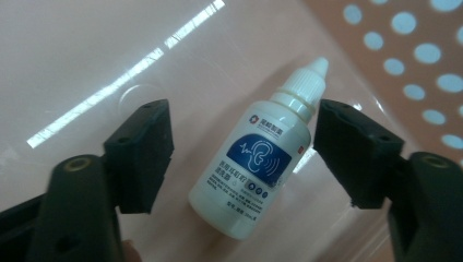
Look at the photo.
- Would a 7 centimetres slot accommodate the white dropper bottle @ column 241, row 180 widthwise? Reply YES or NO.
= YES
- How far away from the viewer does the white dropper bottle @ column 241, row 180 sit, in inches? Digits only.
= 3.5
